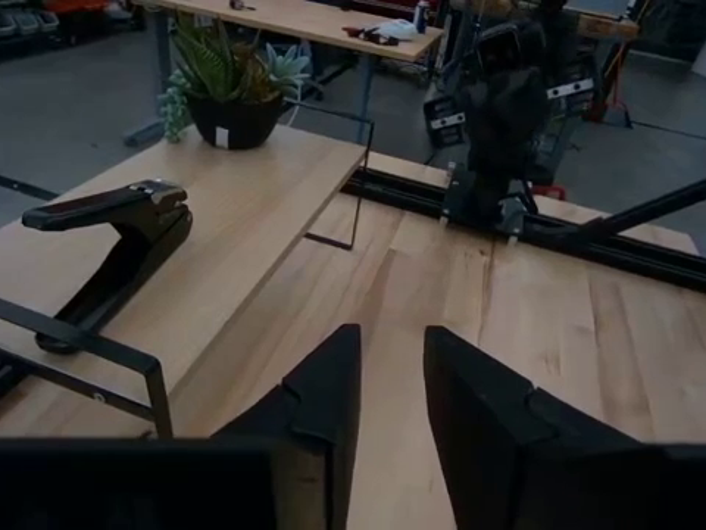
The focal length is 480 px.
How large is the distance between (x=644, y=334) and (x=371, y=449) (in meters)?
0.410

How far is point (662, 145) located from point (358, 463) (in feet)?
15.168

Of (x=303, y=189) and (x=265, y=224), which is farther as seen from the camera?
(x=303, y=189)

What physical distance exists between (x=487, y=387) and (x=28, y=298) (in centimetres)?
32.2

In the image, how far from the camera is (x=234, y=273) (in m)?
0.353

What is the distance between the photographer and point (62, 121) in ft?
10.187

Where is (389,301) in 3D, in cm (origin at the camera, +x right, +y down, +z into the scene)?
(4.4, 4.5, 58.8)

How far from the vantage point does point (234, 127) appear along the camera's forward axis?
497 mm

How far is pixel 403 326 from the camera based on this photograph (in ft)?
1.822

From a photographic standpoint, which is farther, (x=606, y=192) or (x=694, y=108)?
(x=694, y=108)

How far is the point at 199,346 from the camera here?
0.947 ft

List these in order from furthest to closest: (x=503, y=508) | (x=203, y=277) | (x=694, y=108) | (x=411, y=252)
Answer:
(x=694, y=108)
(x=411, y=252)
(x=203, y=277)
(x=503, y=508)

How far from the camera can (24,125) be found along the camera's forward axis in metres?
2.994

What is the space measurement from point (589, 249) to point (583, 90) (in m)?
0.318

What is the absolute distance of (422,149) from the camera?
3163 millimetres

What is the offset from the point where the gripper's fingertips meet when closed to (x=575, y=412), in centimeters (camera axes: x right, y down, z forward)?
(2.1, 0.1, -4.3)

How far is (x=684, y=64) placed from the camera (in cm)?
517.0

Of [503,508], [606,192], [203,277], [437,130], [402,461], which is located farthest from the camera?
[606,192]

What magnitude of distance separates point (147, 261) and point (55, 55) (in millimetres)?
4855

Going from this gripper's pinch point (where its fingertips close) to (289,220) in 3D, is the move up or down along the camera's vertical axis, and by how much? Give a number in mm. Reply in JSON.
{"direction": "up", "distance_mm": 60}

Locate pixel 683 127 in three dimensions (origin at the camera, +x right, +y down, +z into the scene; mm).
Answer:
(2981, -1241, 4246)

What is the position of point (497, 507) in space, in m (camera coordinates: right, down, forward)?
(0.021, 0.035, 0.068)

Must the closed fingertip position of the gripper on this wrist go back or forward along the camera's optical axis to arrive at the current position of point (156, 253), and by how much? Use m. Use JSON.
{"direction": "forward", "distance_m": 0.225}

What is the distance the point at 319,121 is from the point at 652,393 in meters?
2.715

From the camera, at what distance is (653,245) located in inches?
29.71

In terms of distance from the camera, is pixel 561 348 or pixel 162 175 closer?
pixel 162 175

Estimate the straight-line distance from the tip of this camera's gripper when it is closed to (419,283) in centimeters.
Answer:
52.5
